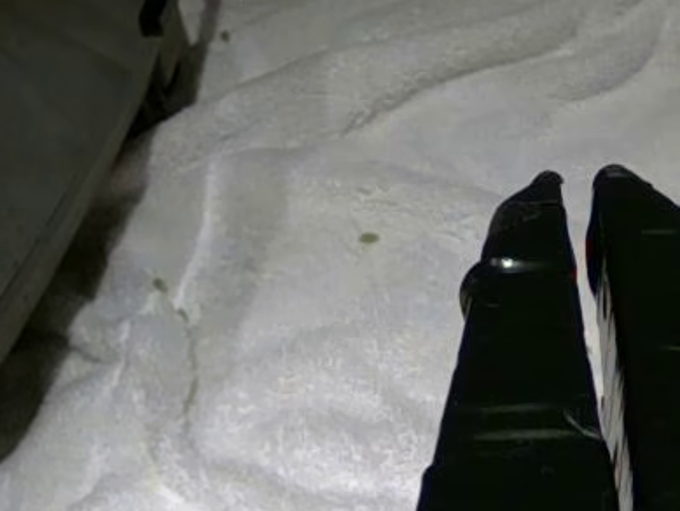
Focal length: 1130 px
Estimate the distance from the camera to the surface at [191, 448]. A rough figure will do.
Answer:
About 38 centimeters
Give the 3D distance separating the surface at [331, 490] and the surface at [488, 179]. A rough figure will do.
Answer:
About 16 centimeters
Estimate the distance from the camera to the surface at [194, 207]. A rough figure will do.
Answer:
About 46 centimeters
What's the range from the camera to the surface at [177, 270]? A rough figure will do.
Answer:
About 43 centimeters
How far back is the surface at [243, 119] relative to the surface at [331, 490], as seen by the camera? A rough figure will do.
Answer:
About 13 centimeters
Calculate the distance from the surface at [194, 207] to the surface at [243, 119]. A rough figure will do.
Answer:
About 5 centimeters
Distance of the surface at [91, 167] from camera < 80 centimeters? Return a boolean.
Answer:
True
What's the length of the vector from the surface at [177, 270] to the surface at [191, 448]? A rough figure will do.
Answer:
About 8 centimeters
